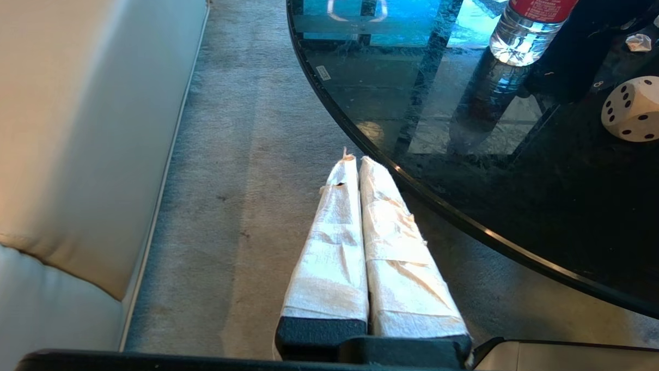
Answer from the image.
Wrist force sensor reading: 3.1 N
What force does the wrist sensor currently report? The wrist sensor reports a force of 3.1 N.
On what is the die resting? On the dark, glossy table
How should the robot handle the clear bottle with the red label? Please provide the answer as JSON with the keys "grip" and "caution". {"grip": "Grasp the bottle around its sides with gentle, even pressure.", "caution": "Keep it upright and avoid squeezing it hard or knocking it over."}
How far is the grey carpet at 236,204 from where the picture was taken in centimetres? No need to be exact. 80 centimeters
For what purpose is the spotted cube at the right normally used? Rolling random numbers in games
